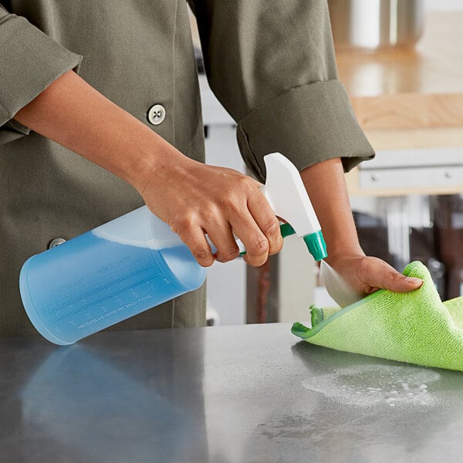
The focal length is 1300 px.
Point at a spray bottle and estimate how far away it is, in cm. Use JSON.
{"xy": [140, 264], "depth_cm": 112.1}
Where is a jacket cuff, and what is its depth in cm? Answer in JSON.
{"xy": [305, 128], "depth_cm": 133.5}
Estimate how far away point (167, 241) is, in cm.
112.1
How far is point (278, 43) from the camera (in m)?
1.37
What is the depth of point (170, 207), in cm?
110.0
